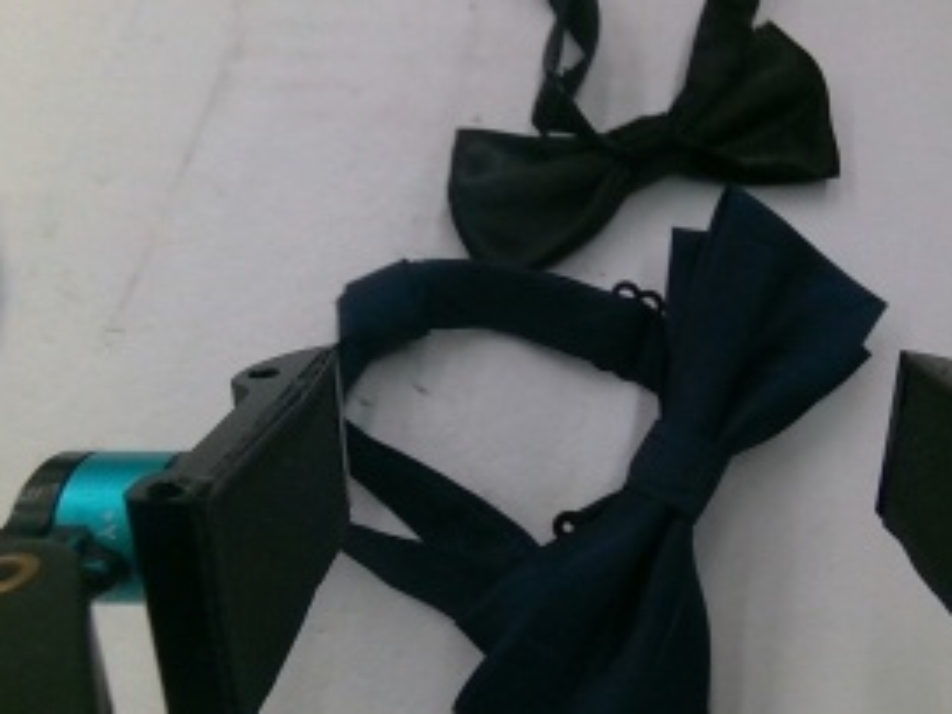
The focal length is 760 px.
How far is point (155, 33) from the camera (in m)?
0.236
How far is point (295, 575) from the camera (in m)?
0.087
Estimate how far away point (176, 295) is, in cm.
19.9
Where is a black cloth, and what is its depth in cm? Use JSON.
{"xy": [579, 610], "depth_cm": 14.5}
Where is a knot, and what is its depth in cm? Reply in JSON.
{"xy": [680, 463], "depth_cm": 15.2}
